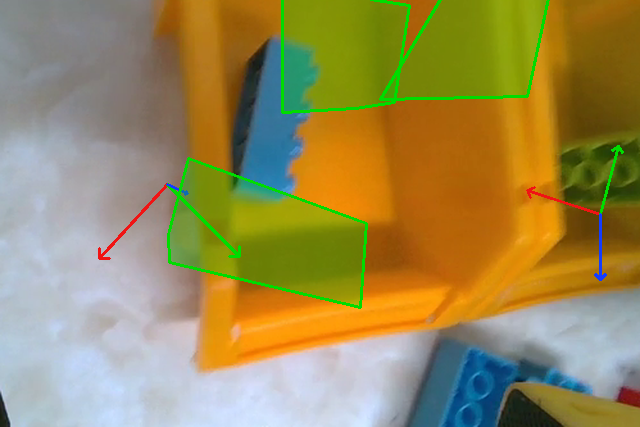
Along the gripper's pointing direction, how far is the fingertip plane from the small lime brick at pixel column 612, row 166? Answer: Around 0.151 meters.
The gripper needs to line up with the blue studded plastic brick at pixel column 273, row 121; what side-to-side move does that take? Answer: Right: 0.009 meters.
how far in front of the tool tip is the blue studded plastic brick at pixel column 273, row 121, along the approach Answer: Around 0.128 meters.
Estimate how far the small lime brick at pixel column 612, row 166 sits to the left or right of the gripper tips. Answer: Right: 0.168 meters.
